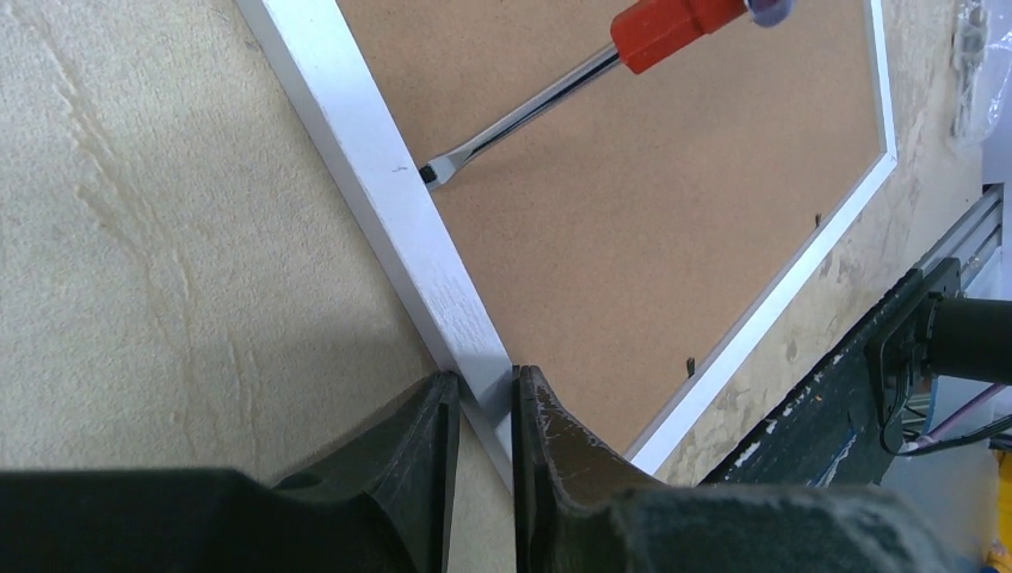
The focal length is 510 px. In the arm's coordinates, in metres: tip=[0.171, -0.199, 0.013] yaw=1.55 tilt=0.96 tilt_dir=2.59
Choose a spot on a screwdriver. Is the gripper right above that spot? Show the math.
Screwdriver: at (659, 26)
Where the gripper would land: (483, 377)
Offset right in the picture ≈ -0.005 m (measured parallel to the ground, though from here the point appears right of the landing spot)
Offset up in the picture ≈ 0.075 m
Picture right, in the arm's axes = (cos(yaw), sin(yaw)) = (cos(1.55), sin(1.55)) = (0.021, 1.000)
Picture up, in the arm's axes = (-sin(yaw), cos(yaw)) = (-1.000, 0.021)
Move = offset right · picture right + offset up · picture up = -0.005 · (0.021, 1.000) + 0.075 · (-1.000, 0.021) = (-0.075, -0.003) m
Goal = tip + move = (0.171, -0.199) + (-0.075, -0.003) = (0.096, -0.202) m
Distance to move = √((-0.075)² + (-0.003)²) = 0.075 m
Lined up (within 0.02 m)? 0.075 ≥ 0.02, so no
